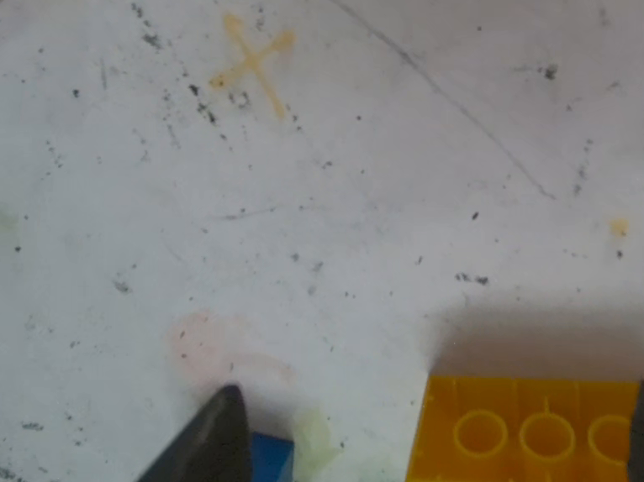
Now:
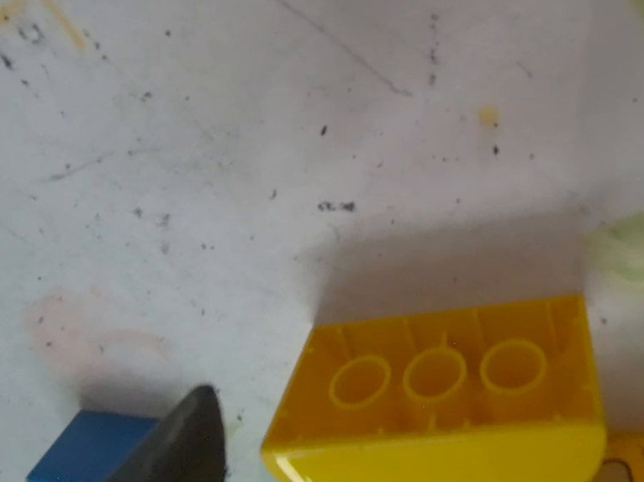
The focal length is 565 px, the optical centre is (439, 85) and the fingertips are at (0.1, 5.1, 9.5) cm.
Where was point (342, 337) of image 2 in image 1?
[456, 389]
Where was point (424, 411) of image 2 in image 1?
[541, 469]
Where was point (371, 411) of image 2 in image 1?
[493, 461]
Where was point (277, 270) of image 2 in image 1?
[406, 323]
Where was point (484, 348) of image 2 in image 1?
[588, 419]
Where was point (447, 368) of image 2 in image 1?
[558, 432]
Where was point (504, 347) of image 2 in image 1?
[606, 421]
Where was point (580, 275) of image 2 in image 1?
out of view
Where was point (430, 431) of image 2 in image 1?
out of view
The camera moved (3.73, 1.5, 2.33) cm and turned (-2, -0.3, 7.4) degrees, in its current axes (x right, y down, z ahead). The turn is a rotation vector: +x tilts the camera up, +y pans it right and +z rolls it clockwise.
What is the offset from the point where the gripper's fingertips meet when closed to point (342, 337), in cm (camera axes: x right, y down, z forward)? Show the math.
Match in image 1: (456, 389)
Lens distortion: small
With the camera's turn undone = (456, 389) rotated by (2, 0.3, -7.4) degrees = (496, 359)
Disparity in x = 496 - 342 = 154 px
Pixels from centre = 496 - 439 = 57 px
Depth = (focal length * move right - pixels from centre * move ahead) / disparity = (565 * 3.73 - 57 * 2.33) / 154 = (2107.45 - 132.81) / 154 = 1974.64 / 154 = 12.8 cm
Right of the camera ~ -2.2 cm
Down from the camera ~ 5.4 cm
From the fingertips = (right, down, depth) - fingertips = (-2.2, 5.4, 12.8) - (0.1, 5.1, 9.5) = (-2.3, 0.3, 3.3) cm
If I closed now, would that point be between the fingertips? no
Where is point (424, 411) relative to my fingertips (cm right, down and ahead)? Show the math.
Match in image 1: (541, 469)
Lens distortion: small
With the camera's turn undone = (541, 469) rotated by (2, 0.3, -7.4) degrees = (588, 425)
Disparity in x = 588 - 424 = 164 px
Pixels from centre = 588 - 439 = 149 px
Depth = (focal length * move right - pixels from centre * move ahead) / disparity = (565 * 3.73 - 149 * 2.33) / 164 = (2107.45 - 347.17) / 164 = 1760.28 / 164 = 10.7 cm
Right of the camera ~ -0.3 cm
Down from the camera ~ 5.8 cm
From the fingertips = (right, down, depth) - fingertips = (-0.3, 5.8, 10.7) - (0.1, 5.1, 9.5) = (-0.4, 0.7, 1.2) cm
If I closed now, would that point be between the fingertips? maybe
